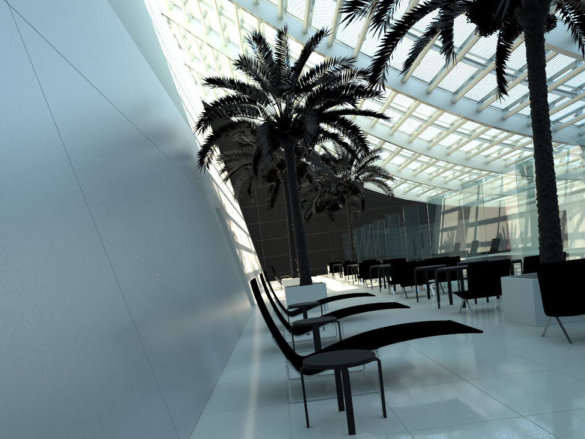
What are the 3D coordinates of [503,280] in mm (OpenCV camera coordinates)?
(3179, 909, 7831)

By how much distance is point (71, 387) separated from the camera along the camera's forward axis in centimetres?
237

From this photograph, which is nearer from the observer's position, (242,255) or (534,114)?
(534,114)

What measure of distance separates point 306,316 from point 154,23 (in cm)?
1312

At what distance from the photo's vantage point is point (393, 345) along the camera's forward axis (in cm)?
681

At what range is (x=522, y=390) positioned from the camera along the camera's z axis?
4095mm

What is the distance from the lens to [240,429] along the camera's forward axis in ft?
12.9

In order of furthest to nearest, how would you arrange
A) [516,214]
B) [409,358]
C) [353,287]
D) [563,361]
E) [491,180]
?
[353,287] → [491,180] → [516,214] → [409,358] → [563,361]

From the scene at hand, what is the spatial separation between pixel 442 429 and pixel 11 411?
8.91ft

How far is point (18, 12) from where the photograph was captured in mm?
3990

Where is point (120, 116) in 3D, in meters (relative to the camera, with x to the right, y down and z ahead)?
(-1.95, -1.14, 6.25)

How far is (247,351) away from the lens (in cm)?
770

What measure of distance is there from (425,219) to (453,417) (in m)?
14.5

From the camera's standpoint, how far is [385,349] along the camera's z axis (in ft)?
21.6

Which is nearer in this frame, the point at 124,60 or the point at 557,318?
the point at 557,318

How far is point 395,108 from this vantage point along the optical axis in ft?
74.6

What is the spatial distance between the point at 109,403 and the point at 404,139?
2425 centimetres

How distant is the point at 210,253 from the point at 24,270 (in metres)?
7.52

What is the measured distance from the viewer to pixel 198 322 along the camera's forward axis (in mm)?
6047

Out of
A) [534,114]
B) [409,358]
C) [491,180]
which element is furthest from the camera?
[491,180]

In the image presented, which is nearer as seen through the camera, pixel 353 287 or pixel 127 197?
pixel 127 197

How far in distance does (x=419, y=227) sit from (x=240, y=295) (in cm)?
813

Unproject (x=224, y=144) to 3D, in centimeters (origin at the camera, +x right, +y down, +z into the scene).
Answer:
(-476, -512, 3821)
